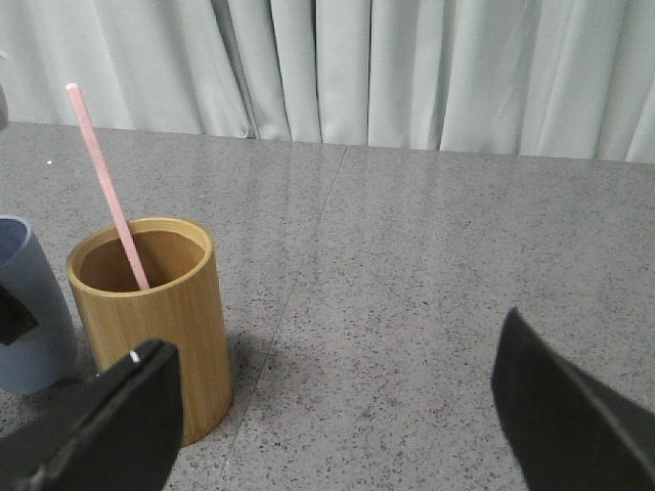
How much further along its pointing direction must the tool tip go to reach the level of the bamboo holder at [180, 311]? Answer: 5.9 inches.
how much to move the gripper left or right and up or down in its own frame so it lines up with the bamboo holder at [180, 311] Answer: Left 3.3 inches and down 2.7 inches.
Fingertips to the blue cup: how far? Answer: 10.9 inches.
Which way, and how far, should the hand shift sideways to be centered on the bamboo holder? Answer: Left 3.3 inches.
